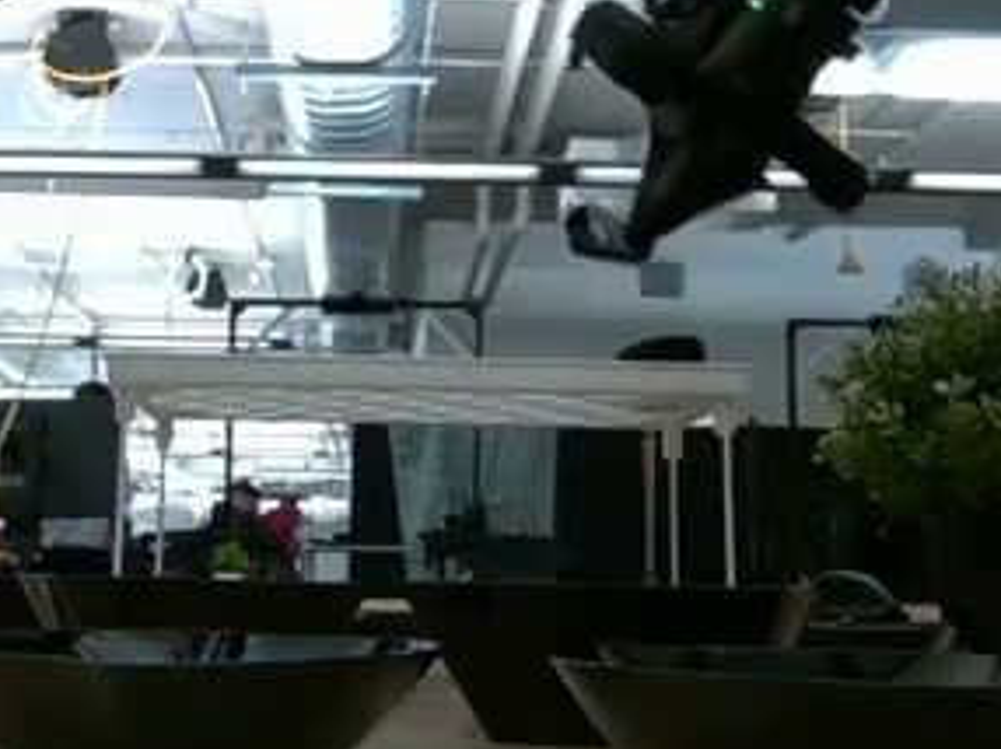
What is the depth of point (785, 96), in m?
0.572
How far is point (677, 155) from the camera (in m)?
0.606
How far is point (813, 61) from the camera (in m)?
0.563
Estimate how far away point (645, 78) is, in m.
0.543
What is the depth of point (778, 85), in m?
0.567
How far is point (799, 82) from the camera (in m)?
0.569
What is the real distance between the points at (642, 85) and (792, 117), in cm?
9.2
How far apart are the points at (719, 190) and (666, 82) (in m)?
0.080
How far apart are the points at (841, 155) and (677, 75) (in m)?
0.125
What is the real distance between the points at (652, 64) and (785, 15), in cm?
7.3
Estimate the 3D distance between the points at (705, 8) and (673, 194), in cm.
9.6
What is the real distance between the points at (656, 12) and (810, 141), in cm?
11.0
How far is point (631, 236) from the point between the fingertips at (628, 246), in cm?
1.0
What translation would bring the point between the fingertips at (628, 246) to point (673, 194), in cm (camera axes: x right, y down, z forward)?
1.5, -2.0, -4.0
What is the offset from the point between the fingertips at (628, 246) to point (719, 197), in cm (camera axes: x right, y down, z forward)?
4.0, -1.9, -3.5
